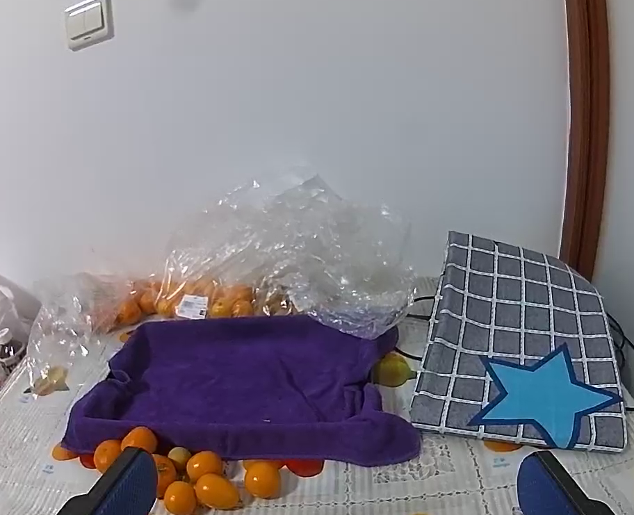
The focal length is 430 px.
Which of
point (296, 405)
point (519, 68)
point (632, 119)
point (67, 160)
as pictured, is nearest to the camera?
point (296, 405)

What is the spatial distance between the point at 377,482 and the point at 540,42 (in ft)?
2.257

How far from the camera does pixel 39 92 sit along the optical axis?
24.94 inches

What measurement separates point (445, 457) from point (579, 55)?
2.070 feet

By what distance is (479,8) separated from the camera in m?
0.567

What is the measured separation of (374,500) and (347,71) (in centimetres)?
58.5

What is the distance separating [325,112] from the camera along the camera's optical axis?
65.1cm

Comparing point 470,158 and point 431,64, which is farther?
point 470,158

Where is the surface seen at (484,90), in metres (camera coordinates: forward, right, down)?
(0.620, 0.262, -0.279)

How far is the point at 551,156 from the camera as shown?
648 mm

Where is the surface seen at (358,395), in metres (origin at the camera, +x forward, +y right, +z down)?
(0.450, 0.045, 0.150)

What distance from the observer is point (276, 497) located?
1.133 feet

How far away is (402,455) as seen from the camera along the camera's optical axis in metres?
0.371

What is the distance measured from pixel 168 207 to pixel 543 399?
2.110ft

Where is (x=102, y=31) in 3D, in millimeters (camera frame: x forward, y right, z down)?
(594, -362, -401)

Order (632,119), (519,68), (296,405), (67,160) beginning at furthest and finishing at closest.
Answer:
(67,160) > (519,68) > (632,119) > (296,405)

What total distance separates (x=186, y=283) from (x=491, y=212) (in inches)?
20.72

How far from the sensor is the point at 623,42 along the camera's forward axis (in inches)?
18.48

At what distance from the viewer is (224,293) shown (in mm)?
656

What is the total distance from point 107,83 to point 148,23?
122mm

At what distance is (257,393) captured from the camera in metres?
0.480

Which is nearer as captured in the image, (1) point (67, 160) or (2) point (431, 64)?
(2) point (431, 64)

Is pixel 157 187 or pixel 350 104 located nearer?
pixel 350 104
